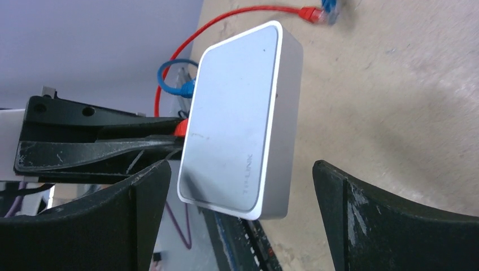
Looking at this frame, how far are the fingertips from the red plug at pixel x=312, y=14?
193 millimeters
